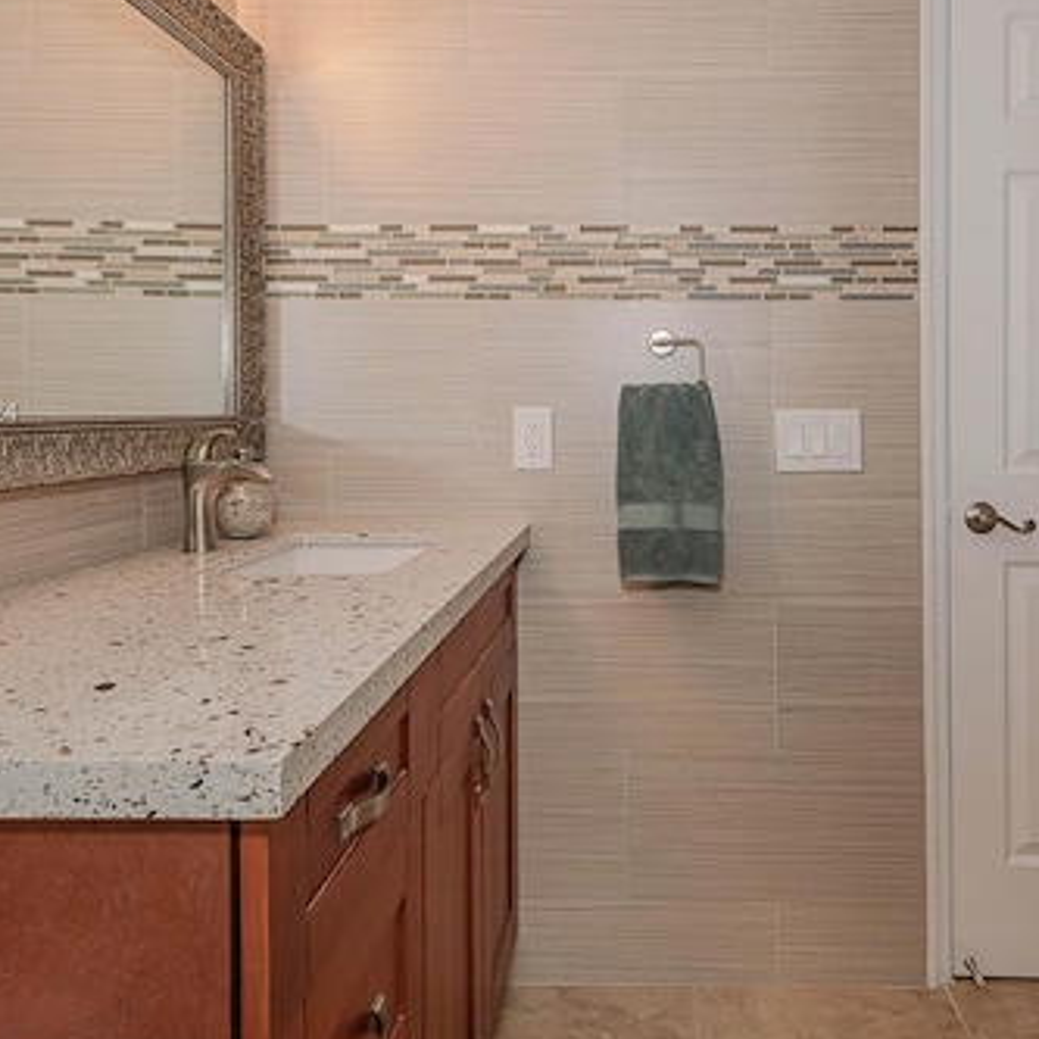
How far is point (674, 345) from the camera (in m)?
2.057
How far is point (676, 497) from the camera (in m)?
1.963
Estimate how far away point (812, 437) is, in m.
2.061
